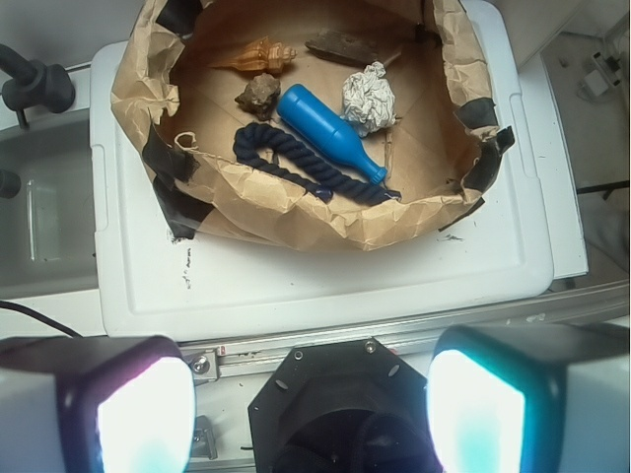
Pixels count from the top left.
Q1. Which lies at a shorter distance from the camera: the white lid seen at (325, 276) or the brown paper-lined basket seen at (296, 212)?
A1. brown paper-lined basket

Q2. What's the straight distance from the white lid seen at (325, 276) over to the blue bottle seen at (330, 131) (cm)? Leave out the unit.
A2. 12.7

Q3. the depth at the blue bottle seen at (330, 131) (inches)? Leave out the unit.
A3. 10.9

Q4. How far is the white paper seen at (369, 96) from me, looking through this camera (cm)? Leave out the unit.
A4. 27.0

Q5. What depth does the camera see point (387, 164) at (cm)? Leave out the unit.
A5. 29.7

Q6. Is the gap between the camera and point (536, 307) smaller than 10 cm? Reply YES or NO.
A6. NO

